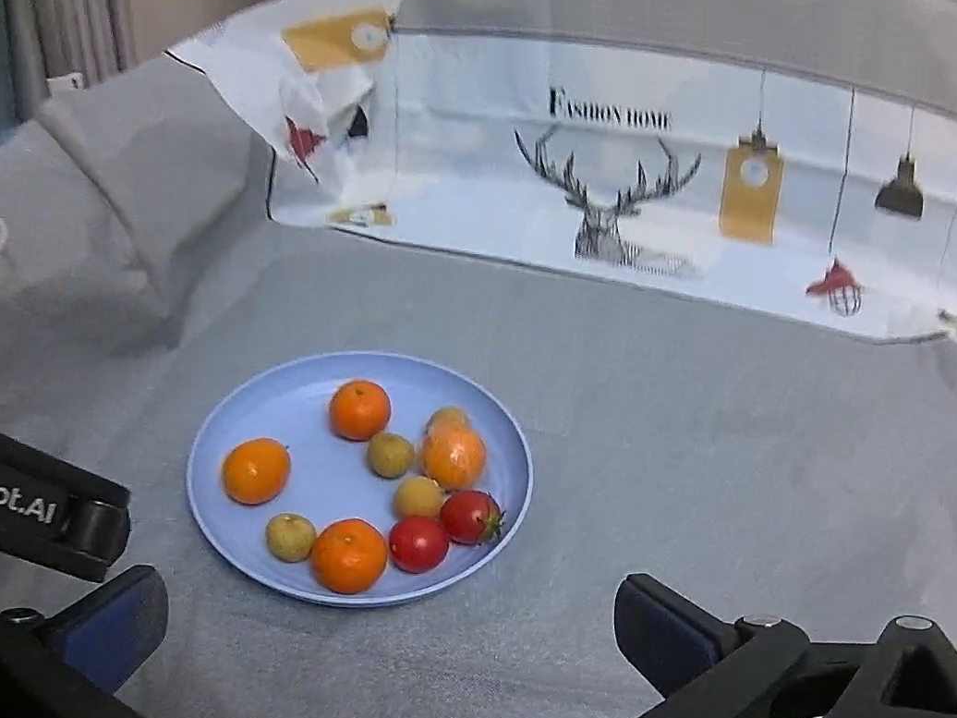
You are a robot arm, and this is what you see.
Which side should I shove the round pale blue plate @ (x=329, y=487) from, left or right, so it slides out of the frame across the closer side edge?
right
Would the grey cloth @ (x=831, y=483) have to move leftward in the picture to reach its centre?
yes
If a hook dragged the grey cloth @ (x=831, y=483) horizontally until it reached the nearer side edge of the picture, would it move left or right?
right
